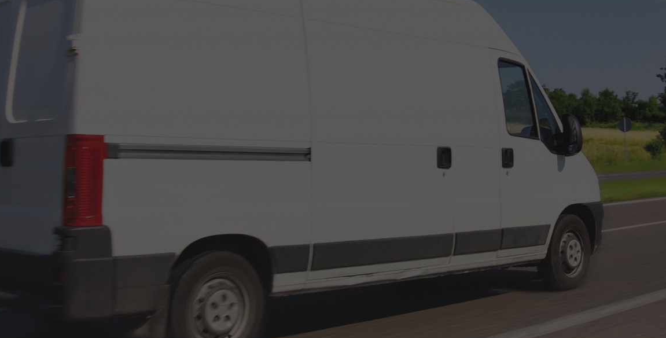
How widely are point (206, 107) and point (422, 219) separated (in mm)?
2130

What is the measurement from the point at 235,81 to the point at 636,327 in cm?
351

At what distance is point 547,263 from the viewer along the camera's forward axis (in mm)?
7339

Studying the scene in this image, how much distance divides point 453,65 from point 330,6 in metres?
1.38

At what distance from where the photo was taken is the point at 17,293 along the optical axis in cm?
448

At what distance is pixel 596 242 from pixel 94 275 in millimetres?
5447

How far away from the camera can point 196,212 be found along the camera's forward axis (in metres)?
4.54

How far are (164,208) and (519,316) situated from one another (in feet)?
10.9

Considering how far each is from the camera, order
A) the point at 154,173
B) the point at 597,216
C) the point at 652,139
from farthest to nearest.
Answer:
the point at 652,139 → the point at 597,216 → the point at 154,173

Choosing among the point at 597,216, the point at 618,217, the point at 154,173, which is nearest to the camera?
the point at 154,173

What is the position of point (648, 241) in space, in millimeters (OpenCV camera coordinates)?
(4473, 1024, 11436)

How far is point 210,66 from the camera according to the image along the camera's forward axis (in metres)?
4.66

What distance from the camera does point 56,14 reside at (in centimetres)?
441

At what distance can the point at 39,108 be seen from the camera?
4414mm

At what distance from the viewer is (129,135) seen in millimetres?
4230

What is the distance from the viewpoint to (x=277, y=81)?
16.4 feet

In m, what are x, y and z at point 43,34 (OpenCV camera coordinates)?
(-1.75, -0.81, 4.50)

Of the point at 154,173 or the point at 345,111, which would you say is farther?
the point at 345,111

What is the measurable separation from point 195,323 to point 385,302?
109 inches

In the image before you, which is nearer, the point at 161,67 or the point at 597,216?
the point at 161,67

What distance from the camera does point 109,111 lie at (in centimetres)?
417

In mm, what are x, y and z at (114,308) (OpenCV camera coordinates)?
(-1219, 776, 4248)

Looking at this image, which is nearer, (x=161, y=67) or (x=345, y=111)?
(x=161, y=67)
